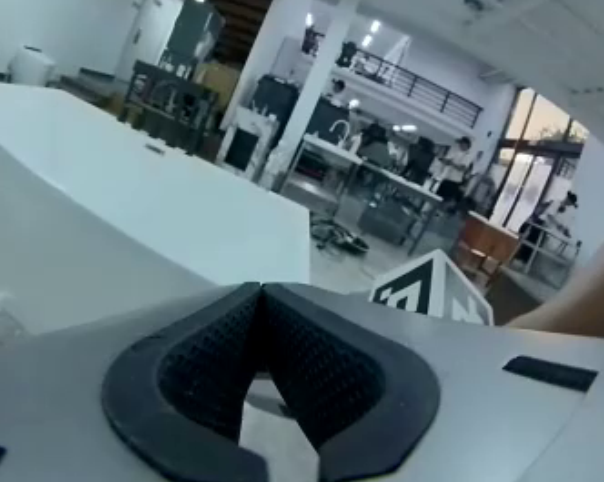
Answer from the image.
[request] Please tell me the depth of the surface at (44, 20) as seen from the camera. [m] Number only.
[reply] 1.85
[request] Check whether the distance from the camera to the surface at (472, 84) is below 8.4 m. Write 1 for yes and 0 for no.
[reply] 1
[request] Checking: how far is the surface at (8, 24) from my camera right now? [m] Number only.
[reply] 1.43
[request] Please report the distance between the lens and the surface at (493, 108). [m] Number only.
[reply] 5.52
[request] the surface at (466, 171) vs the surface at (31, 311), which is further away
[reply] surface at (466, 171)
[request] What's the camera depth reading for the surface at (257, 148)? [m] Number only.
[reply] 2.77
